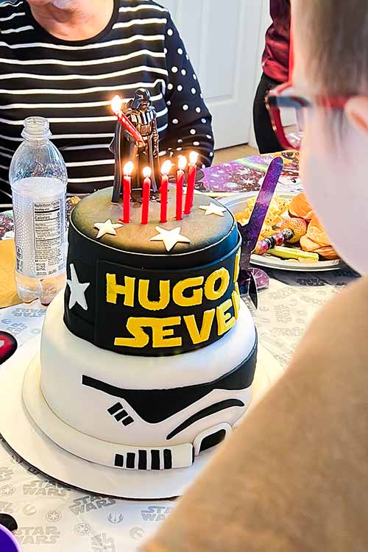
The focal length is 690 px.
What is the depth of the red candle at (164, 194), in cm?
85.8
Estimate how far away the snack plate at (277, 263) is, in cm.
122.8
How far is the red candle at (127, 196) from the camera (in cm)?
85.4
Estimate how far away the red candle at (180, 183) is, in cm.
86.8
